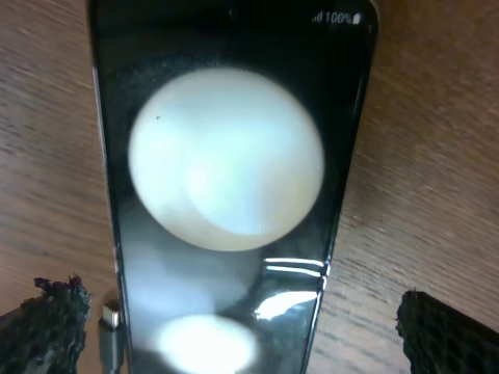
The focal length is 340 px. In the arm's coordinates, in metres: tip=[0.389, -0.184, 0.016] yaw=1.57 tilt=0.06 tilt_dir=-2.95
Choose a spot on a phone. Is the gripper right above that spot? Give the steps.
Phone: at (232, 76)
Where the gripper would land: (248, 261)
Offset right in the image ≈ -0.005 m
Offset up in the image ≈ 0.061 m
Image right, in the arm's axes = (cos(yaw), sin(yaw)) = (cos(1.57), sin(1.57)) = (0.001, 1.000)
Image up, in the arm's axes = (-sin(yaw), cos(yaw)) = (-1.000, 0.001)
Move = offset right * image right + offset up * image up = -0.005 * (0.001, 1.000) + 0.061 * (-1.000, 0.001) = (-0.061, -0.005) m
Goal = tip + move = (0.389, -0.184) + (-0.061, -0.005) = (0.328, -0.189) m
Distance to move = sqrt((-0.061)^2 + (-0.005)^2) = 0.061 m
Lined up (within 0.02 m)? 0.061 >= 0.02, so no
